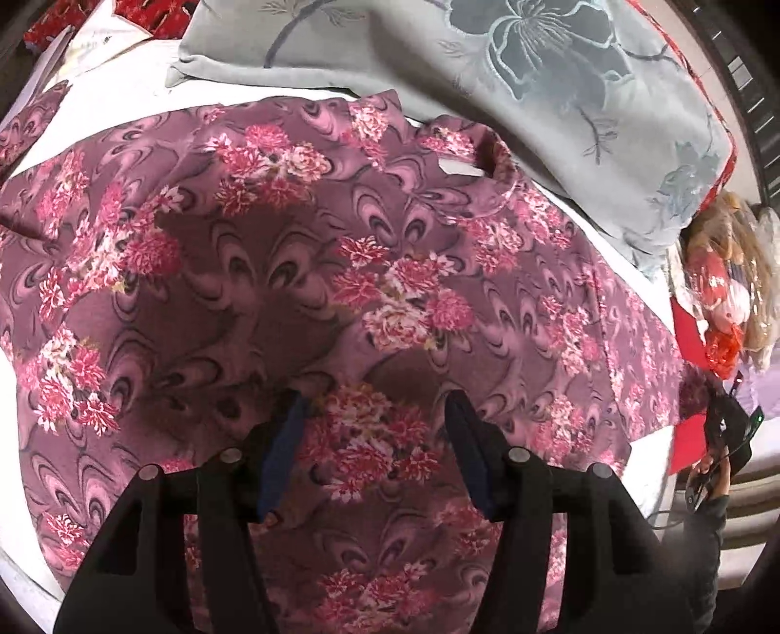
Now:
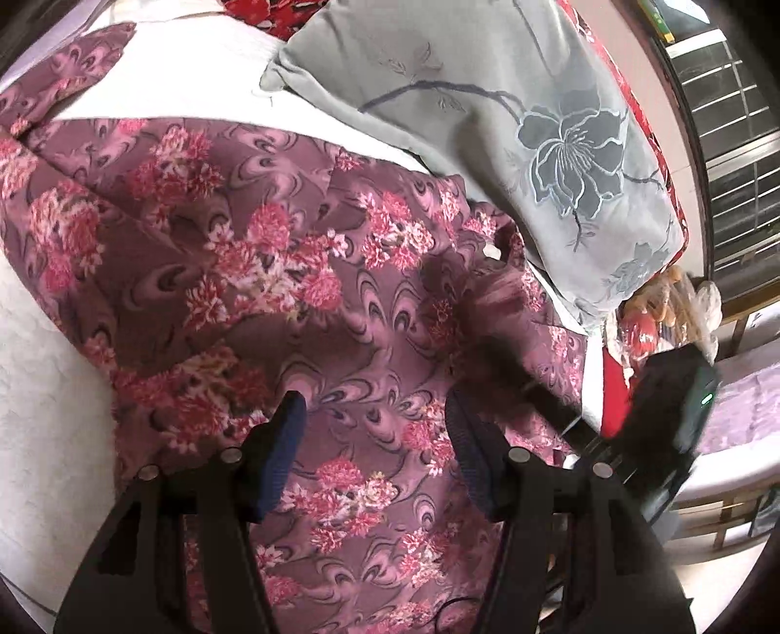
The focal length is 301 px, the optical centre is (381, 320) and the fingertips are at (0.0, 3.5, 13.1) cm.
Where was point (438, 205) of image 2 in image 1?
[348, 123]
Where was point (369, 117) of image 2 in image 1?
[277, 69]
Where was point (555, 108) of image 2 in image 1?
out of view
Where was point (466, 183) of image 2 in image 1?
[403, 96]
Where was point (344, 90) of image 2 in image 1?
[242, 55]
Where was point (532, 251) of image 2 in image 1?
[537, 169]
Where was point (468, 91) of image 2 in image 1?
out of view
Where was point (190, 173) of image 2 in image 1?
[72, 185]
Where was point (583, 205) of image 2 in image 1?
[585, 93]
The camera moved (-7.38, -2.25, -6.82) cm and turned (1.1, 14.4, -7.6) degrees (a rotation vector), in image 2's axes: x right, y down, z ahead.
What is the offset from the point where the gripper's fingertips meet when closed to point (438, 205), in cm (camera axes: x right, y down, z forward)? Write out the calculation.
Same point in image 1: (348, 123)
Lens distortion: large, but it has little effect on this depth
Corrected for the turn = (348, 123) rotated by (-1.1, -14.4, 7.6) degrees = (297, 114)
Parallax in x = 297 - 438 = -141 px
Pixels from centre = 297 - 381 = -84 px
Depth = (focal length * move right - pixels from centre * move ahead) / parallax = (301 * (-7.38) - (-84) * (-6.82)) / (-141) = (-2221.38 - 572.88) / (-141) = -2794.26 / (-141) = 19.8 cm
Right of the camera ~ 4.0 cm
Down from the camera ~ -8.1 cm
From the fingertips = (right, down, depth) - fingertips = (4.0, -8.1, 19.8) - (0.0, 3.5, 13.1) = (4.0, -11.6, 6.7) cm
Would the fingertips close on that exact spot? no
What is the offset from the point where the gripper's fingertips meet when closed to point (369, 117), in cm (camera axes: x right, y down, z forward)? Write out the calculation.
Same point in image 1: (277, 69)
Lens distortion: too large to triangulate
Estimated depth ~ 18.5 cm
Right of the camera ~ -0.8 cm
Down from the camera ~ -15.0 cm
From the fingertips = (right, down, depth) - fingertips = (-0.8, -15.0, 18.5) - (0.0, 3.5, 13.1) = (-0.8, -18.5, 5.4) cm
Would the fingertips close on that exact spot? no
